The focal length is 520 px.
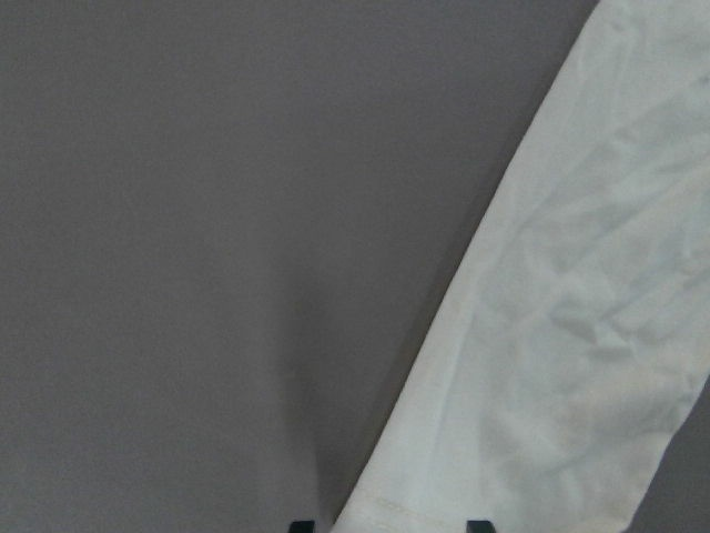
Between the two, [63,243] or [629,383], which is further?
[629,383]

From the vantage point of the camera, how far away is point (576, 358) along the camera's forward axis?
0.596ft

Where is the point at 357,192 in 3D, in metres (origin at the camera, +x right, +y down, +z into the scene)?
(0.001, -0.025, 0.165)

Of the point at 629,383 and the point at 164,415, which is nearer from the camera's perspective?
the point at 164,415

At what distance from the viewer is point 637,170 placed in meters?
0.184

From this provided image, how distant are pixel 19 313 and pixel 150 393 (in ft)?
0.140

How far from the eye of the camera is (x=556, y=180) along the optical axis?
0.177 m

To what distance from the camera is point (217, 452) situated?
0.521 ft

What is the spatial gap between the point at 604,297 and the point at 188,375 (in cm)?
14.3

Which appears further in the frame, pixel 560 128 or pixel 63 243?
pixel 560 128

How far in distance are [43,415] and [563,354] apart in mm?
166

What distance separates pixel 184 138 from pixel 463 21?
0.322 feet

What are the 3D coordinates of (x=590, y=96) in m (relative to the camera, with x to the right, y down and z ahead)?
(0.081, -0.060, 0.178)

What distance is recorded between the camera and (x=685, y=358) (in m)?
0.190

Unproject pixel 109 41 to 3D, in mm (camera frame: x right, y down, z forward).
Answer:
(-71, -66, 148)

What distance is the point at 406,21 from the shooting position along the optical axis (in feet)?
0.547

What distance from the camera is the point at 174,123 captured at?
0.153 metres

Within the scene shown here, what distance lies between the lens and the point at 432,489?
0.562 feet

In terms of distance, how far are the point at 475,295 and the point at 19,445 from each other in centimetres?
14.5

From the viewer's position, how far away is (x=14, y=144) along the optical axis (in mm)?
144

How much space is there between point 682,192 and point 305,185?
138 millimetres
